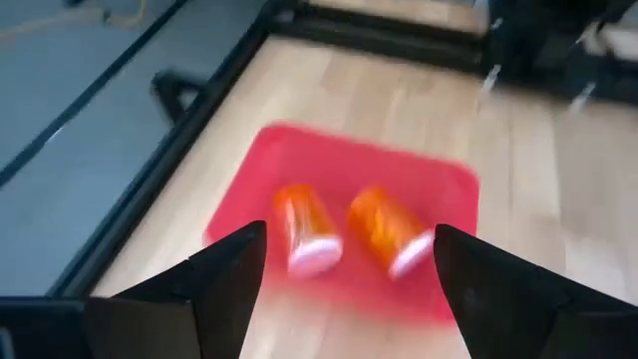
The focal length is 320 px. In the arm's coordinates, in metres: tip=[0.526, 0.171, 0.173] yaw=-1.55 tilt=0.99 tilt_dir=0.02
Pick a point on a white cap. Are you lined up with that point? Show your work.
White cap: at (315, 255)
Going straight down, the gripper lands at: (333, 341)
Offset right in the image ≈ -0.014 m
Offset up in the image ≈ 0.048 m
Image right, in the arm's axes = (cos(yaw), sin(yaw)) = (cos(-1.55), sin(-1.55)) = (0.021, -1.000)
Image up, in the arm's axes = (-sin(yaw), cos(yaw)) = (1.000, 0.021)
Move = offset right · image right + offset up · image up = -0.014 · (0.021, -1.000) + 0.048 · (1.000, 0.021) = (0.048, 0.015) m
Goal = tip + move = (0.526, 0.171) + (0.048, 0.015) = (0.574, 0.186) m
Distance to move = √(0.048² + 0.015²) = 0.050 m
Lined up (within 0.02 m)? 0.050 ≥ 0.02, so no
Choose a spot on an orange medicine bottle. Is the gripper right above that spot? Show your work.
Orange medicine bottle: at (384, 224)
Going straight down, the gripper lands at: (333, 341)
Offset right in the image ≈ 0.040 m
Offset up in the image ≈ 0.074 m
Image right, in the arm's axes = (cos(yaw), sin(yaw)) = (cos(-1.55), sin(-1.55)) = (0.021, -1.000)
Image up, in the arm's axes = (-sin(yaw), cos(yaw)) = (1.000, 0.021)
Move = offset right · image right + offset up · image up = 0.040 · (0.021, -1.000) + 0.074 · (1.000, 0.021) = (0.075, -0.038) m
Goal = tip + move = (0.526, 0.171) + (0.075, -0.038) = (0.601, 0.133) m
Distance to move = √(0.075² + (-0.038)²) = 0.084 m
Lined up (within 0.02 m)? 0.084 ≥ 0.02, so no
